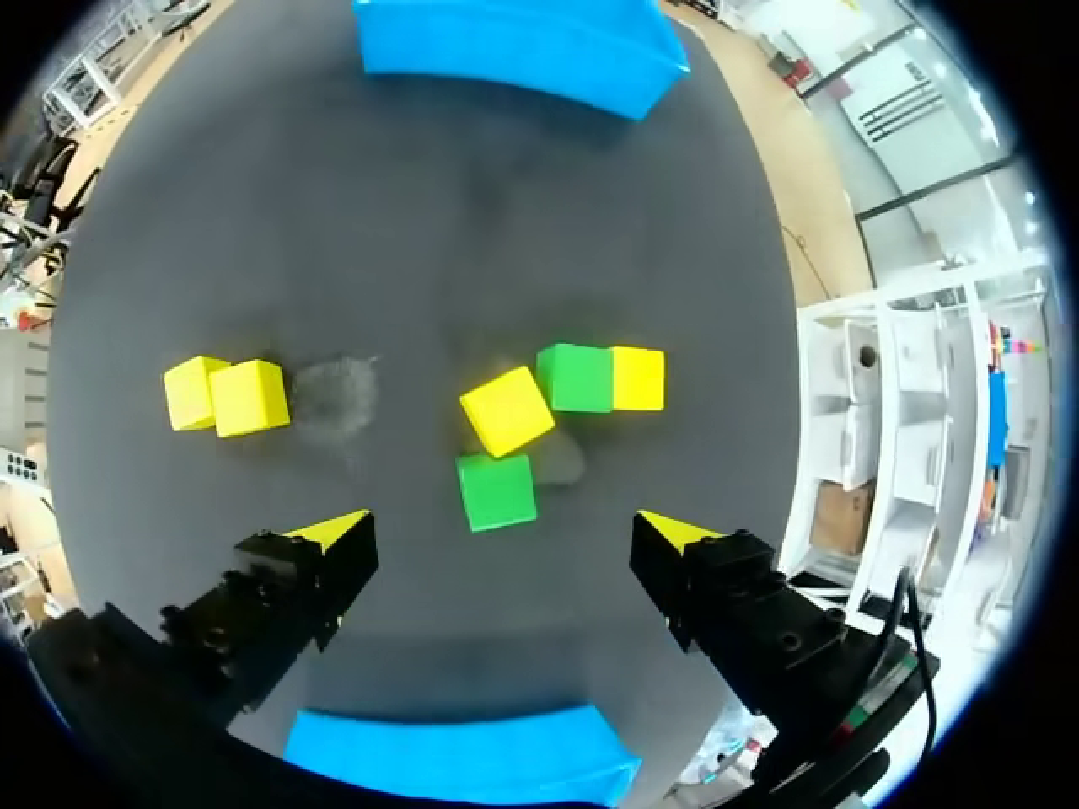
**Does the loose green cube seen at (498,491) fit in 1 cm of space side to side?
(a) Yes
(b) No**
(b)

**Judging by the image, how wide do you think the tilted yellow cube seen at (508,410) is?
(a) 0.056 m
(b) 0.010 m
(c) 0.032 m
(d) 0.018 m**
(c)

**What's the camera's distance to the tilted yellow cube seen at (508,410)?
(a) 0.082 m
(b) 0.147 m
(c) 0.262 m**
(b)

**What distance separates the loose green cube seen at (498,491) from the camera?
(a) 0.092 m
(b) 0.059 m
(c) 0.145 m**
(c)

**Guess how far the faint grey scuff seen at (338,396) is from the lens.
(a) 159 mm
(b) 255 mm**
(a)

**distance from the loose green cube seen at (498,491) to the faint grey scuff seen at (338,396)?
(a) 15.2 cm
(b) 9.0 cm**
(b)

